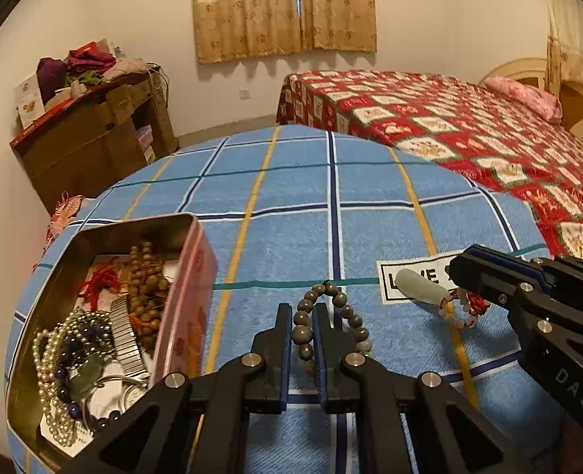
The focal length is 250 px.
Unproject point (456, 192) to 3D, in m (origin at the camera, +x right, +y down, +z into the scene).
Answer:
(0.164, -0.046, 0.207)

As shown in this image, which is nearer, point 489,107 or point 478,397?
point 478,397

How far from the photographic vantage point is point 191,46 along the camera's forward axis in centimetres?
139.9

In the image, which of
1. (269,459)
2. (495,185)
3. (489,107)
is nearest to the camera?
(269,459)

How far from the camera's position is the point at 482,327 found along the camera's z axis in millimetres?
121

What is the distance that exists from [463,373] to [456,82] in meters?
1.765

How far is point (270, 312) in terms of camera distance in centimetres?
15.6

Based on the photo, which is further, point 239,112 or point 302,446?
point 239,112

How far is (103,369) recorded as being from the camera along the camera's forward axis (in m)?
0.123

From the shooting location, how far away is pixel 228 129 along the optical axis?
6.549 feet

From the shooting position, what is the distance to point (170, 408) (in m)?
0.051

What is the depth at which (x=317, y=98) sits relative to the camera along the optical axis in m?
0.702

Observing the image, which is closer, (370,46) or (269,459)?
(269,459)

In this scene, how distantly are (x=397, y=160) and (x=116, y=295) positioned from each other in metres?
0.324

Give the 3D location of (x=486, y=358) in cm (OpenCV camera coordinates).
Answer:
(12.2, 7.5, 10.6)

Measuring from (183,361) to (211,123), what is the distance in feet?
7.236

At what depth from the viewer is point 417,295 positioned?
5.81 inches

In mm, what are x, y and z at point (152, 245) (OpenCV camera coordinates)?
(-115, 6, 183)

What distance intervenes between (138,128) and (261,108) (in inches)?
41.59

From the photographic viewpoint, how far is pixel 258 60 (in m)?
1.635

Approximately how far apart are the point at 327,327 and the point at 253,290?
0.086m

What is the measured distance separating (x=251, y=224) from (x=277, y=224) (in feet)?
0.078

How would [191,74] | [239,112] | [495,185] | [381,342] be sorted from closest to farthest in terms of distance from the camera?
[381,342]
[495,185]
[191,74]
[239,112]
